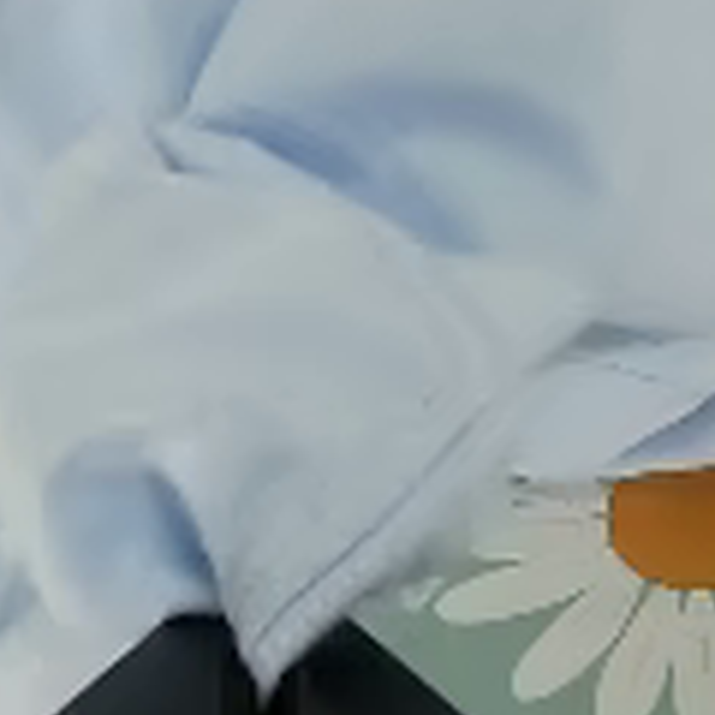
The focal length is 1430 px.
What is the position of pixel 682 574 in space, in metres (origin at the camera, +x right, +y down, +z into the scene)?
(0.071, 0.047, 0.314)

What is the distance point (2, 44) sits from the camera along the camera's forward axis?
0.275 metres

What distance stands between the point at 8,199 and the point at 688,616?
0.561 ft

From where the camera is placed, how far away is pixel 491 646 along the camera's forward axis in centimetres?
32.5

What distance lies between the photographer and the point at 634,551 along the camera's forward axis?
31.3 cm

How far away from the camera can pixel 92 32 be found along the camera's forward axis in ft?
0.886

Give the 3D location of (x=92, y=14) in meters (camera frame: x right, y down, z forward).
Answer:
(-0.050, -0.064, 0.269)

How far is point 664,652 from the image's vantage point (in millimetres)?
322

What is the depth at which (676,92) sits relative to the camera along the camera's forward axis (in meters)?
0.263

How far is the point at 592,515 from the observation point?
0.311 meters

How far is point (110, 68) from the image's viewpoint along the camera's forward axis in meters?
0.271

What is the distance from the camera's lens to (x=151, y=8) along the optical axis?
267 mm

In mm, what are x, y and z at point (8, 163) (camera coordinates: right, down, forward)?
(-69, -38, 280)
